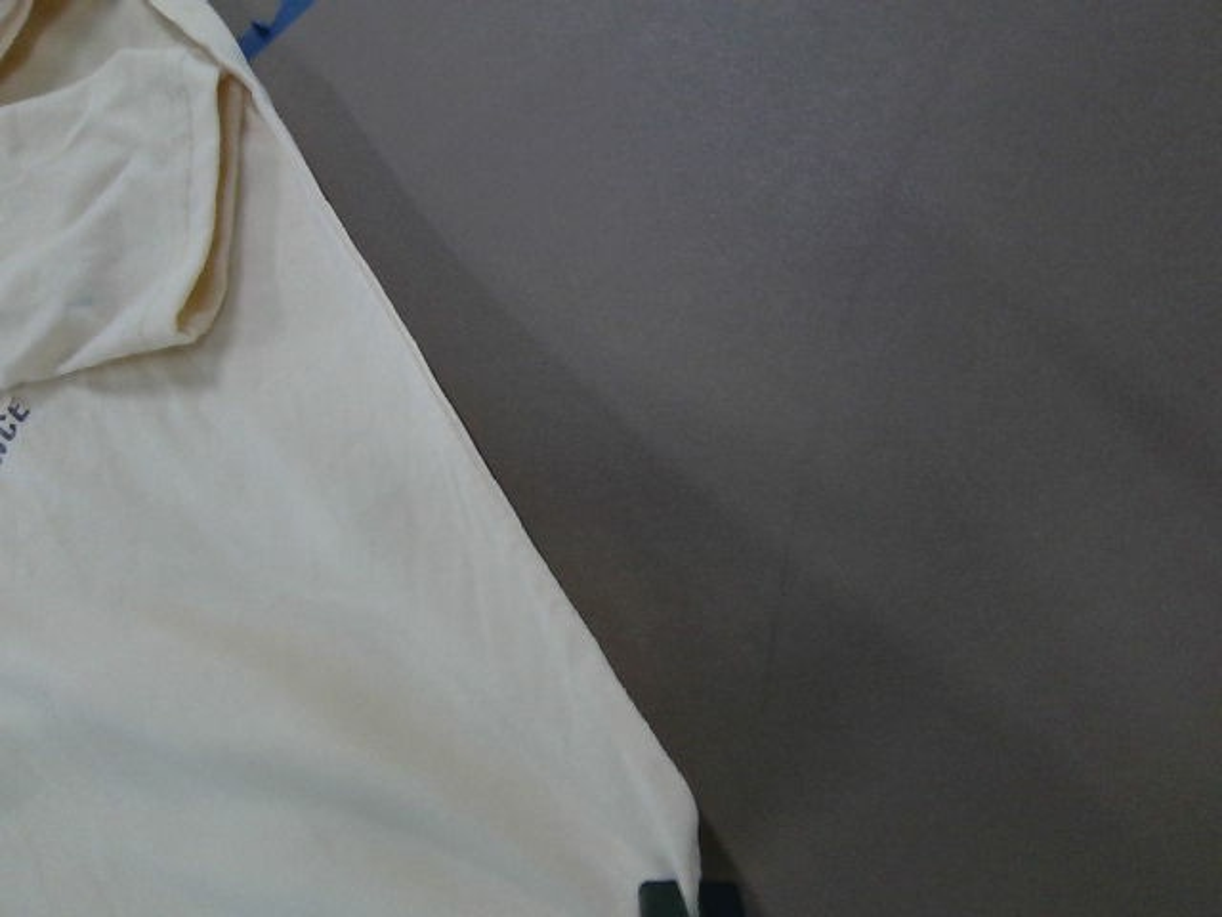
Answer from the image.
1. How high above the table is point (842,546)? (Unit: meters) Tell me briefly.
It's 0.000 meters up.
